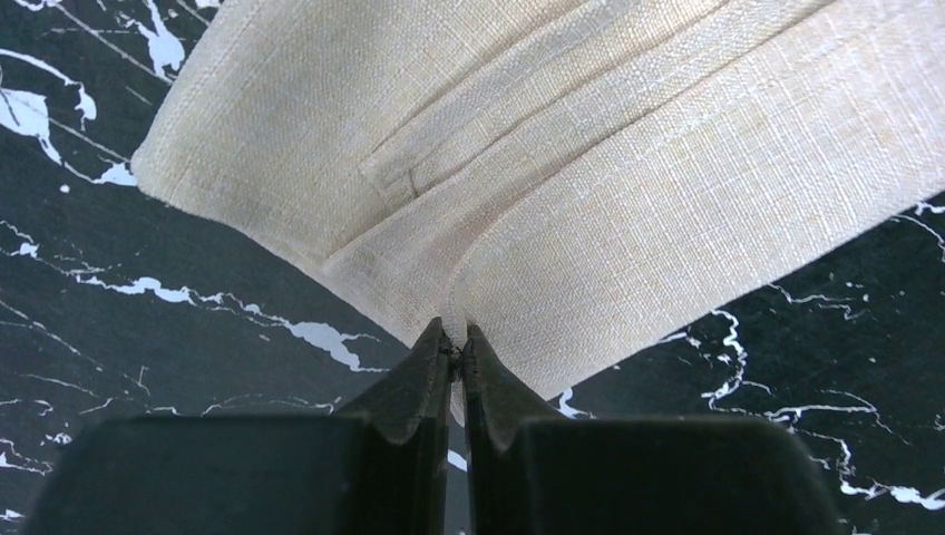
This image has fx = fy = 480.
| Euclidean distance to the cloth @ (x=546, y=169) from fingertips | 55 mm |
